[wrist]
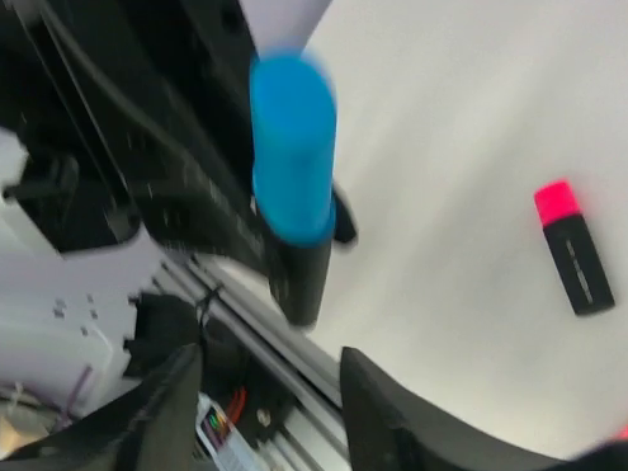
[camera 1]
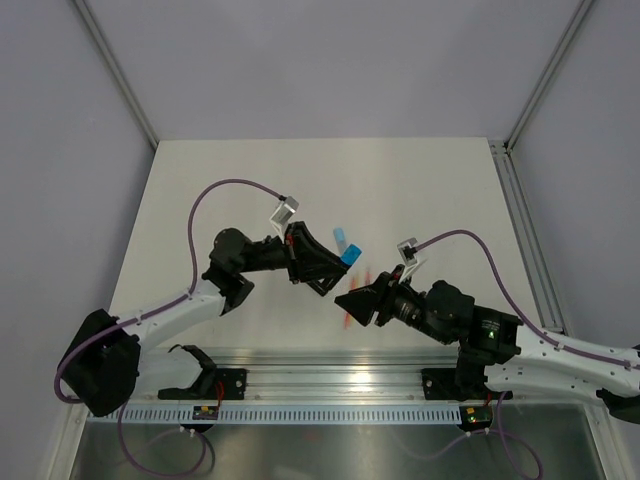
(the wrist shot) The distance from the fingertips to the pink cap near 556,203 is 0.307 metres.
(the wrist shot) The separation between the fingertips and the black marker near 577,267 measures 0.282 metres.
